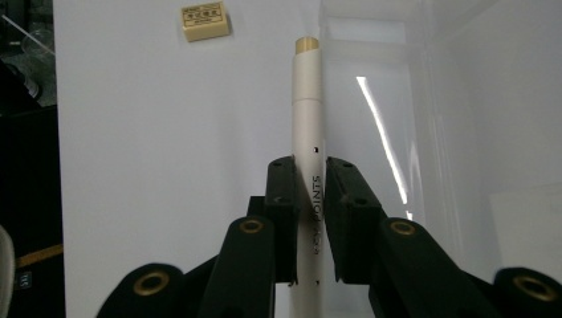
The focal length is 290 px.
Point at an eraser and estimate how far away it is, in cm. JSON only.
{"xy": [203, 16], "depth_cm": 21.0}
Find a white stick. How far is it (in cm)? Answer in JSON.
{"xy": [44, 47], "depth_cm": 101.4}
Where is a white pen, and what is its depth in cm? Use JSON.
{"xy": [306, 111], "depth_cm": 9.2}
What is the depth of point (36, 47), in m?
1.023
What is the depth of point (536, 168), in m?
0.185
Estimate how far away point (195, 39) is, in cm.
21.4
